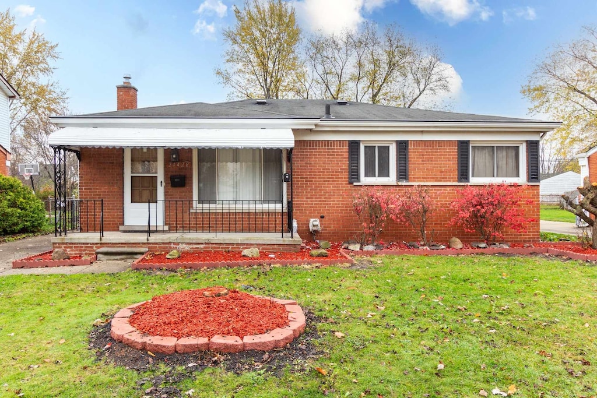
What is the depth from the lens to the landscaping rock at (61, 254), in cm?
788.3
